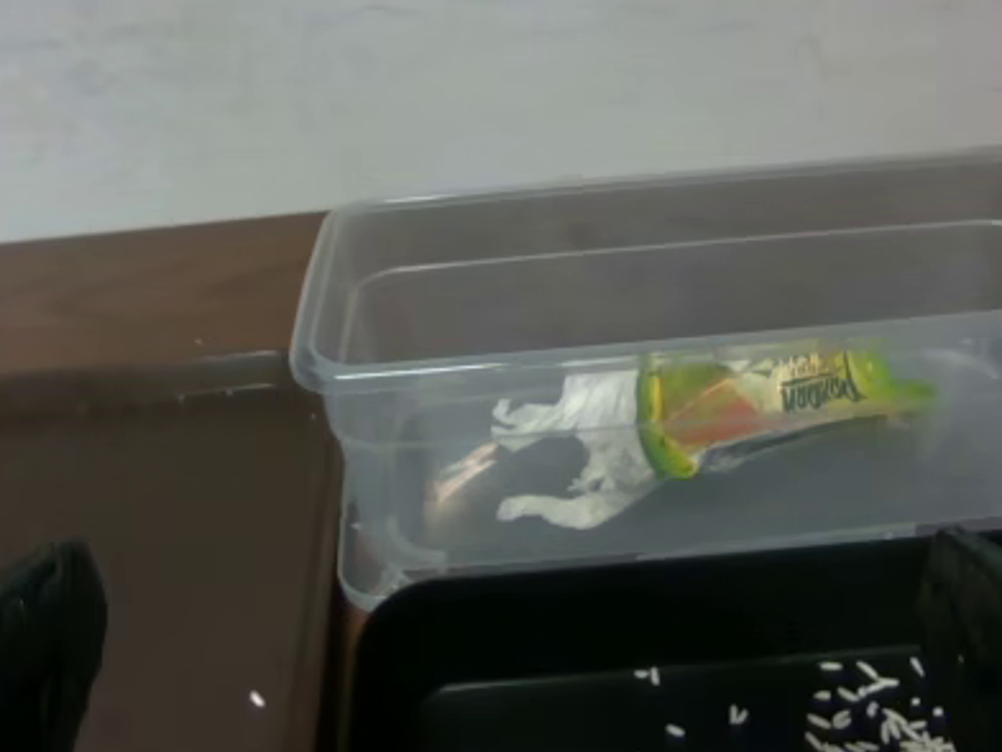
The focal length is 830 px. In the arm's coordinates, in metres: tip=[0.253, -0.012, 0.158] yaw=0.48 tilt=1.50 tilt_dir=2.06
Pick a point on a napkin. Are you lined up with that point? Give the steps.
Napkin: at (604, 430)
Where the gripper would land if lowered vertically: below the image
Gap right in the image ~ 0.027 m
Gap up in the image ~ 0.155 m
Image right, in the arm's axes = (cos(yaw), sin(yaw)) = (cos(0.48), sin(0.48)) = (0.887, 0.462)
Image up, in the arm's axes = (-sin(yaw), cos(yaw)) = (-0.462, 0.887)
Move = gap right * image right + gap up * image up = 0.027 * (0.887, 0.462) + 0.155 * (-0.462, 0.887) = (-0.048, 0.150) m
Goal = tip + move = (0.253, -0.012) + (-0.048, 0.150) = (0.205, 0.138) m
Distance to move = sqrt((-0.048)**2 + 0.150**2) = 0.157 m
Lined up (within 0.02 m)? 0.157 >= 0.02, so no
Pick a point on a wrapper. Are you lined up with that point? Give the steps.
Wrapper: at (783, 400)
Where the gripper would land if lowered vertically: below the image
Gap right in the image ~ 0.086 m
Gap up in the image ~ 0.158 m
Image right, in the arm's axes = (cos(yaw), sin(yaw)) = (cos(0.48), sin(0.48)) = (0.887, 0.462)
Image up, in the arm's axes = (-sin(yaw), cos(yaw)) = (-0.462, 0.887)
Move = gap right * image right + gap up * image up = 0.086 * (0.887, 0.462) + 0.158 * (-0.462, 0.887) = (0.003, 0.180) m
Goal = tip + move = (0.253, -0.012) + (0.003, 0.180) = (0.256, 0.168) m
Distance to move = sqrt(0.003**2 + 0.180**2) = 0.180 m
Lined up (within 0.02 m)? 0.180 >= 0.02, so no
